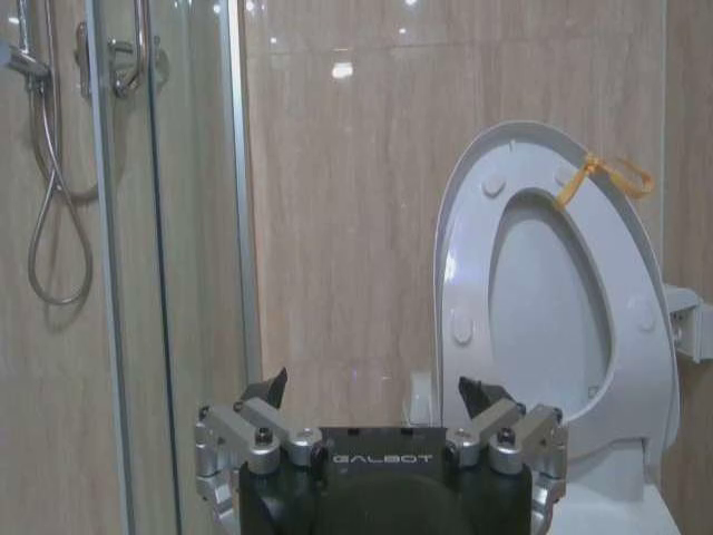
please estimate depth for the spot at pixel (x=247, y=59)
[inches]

~36.8 in

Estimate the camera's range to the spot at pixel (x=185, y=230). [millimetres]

~745 mm

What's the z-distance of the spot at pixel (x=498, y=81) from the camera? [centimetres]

~89.8 cm

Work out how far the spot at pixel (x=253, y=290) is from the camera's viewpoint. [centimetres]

~97.2 cm

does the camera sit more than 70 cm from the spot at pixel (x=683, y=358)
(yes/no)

yes

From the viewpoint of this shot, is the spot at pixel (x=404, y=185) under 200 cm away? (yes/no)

yes

